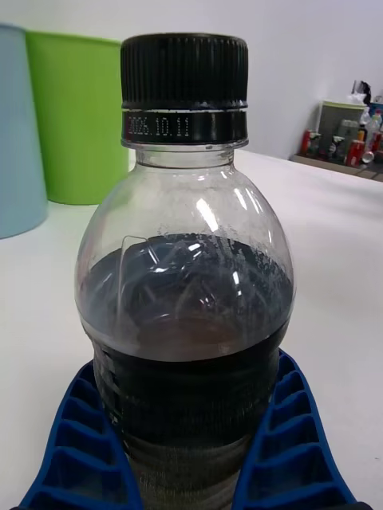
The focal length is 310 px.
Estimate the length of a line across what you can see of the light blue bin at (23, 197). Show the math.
Physical span ~ 22.2 cm
Edges: (23, 31), (23, 231)
Span in pixels = 231 - 31 = 200 px
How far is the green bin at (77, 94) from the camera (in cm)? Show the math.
Physical span ~ 21.7 cm
Edges: (72, 36), (84, 203)
Span in pixels = sqrt((84 - 72)**2 + (203 - 36)**2) = 167 px
Depth = focal length * physical span / span in pixels = 310 * 21.7 / 167 = 40.3 cm
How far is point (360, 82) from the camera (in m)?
1.76
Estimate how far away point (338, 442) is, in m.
0.19
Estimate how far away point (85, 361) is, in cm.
23.4
